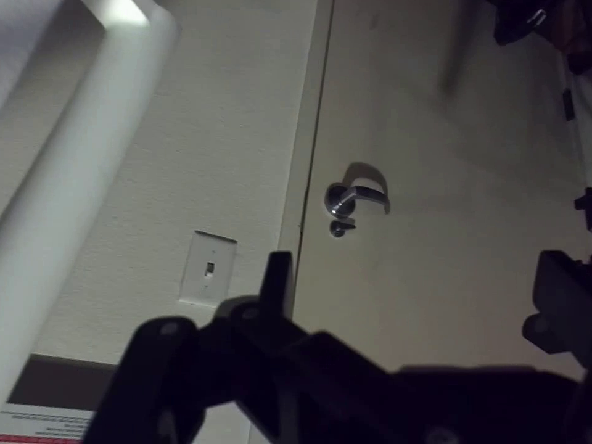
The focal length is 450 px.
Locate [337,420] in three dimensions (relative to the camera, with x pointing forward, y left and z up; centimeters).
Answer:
(8.3, -0.8, -3.6)

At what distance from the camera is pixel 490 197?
1.204 meters

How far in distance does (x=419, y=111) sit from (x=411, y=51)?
201 millimetres

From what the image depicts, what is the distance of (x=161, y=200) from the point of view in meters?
0.773

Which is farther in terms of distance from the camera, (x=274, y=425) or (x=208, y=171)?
(x=208, y=171)

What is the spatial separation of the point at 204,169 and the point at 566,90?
1.394m

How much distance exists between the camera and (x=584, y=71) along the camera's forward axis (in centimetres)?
155.6

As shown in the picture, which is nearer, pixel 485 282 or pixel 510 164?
pixel 485 282

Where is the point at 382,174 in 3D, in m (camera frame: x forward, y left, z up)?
(1.046, -0.202, 0.111)

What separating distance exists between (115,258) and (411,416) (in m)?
0.702

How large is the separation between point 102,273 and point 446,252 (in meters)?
0.748

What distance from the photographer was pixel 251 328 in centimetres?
11.1

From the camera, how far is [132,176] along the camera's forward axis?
2.507 feet

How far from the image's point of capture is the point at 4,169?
681mm

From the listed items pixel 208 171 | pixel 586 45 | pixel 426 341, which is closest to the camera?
pixel 208 171

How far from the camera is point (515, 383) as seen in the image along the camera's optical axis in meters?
0.090

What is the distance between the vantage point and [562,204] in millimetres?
1352

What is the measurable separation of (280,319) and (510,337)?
1.128m

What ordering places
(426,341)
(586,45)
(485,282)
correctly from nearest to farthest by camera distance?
(426,341), (485,282), (586,45)

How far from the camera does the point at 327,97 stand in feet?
3.418

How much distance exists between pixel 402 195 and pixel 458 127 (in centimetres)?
33.9

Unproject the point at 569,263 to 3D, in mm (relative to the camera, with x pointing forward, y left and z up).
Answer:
(141, -89, -13)

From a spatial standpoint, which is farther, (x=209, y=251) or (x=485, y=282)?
(x=485, y=282)
